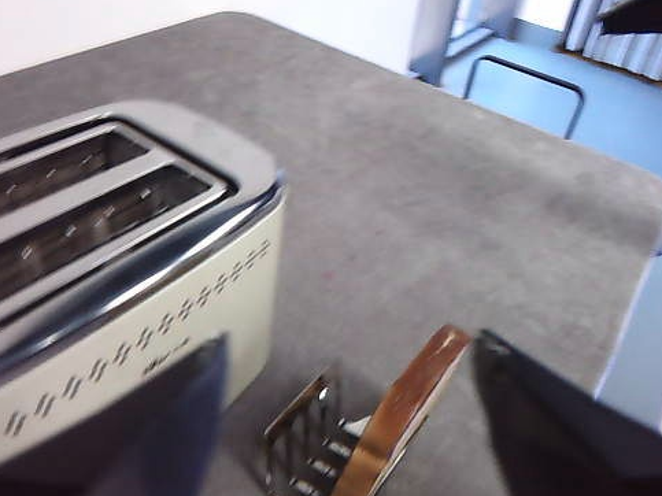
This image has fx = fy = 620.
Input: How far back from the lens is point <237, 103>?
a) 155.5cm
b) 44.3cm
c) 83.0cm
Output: c
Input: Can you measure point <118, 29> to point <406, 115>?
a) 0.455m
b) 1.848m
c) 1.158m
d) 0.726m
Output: a
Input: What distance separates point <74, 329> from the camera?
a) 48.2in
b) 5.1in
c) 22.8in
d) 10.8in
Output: d
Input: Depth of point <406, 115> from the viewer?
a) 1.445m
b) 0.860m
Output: b
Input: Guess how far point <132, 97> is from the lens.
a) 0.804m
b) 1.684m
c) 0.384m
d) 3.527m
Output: a
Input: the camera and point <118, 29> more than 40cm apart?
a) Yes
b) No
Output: a
